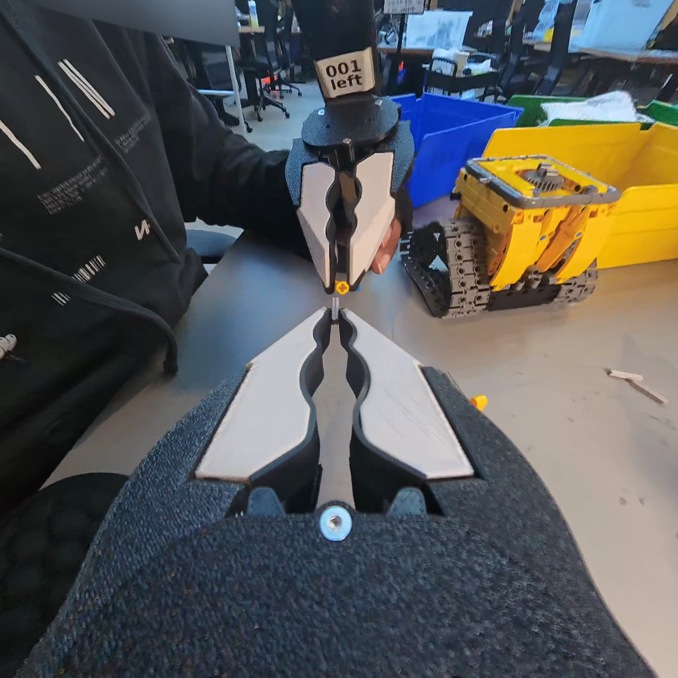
In terms of distance to the camera, between pixel 351,94 and pixel 558,290 the larger belongs to pixel 558,290.
Pixel 474,126 sits 41.3cm from the camera.
The distance between the lens and pixel 653,549 is 16.1cm.
Judging by eye, pixel 467,286 is 25.3cm from the camera.
Pixel 264,89 is at a depth of 411.9cm.
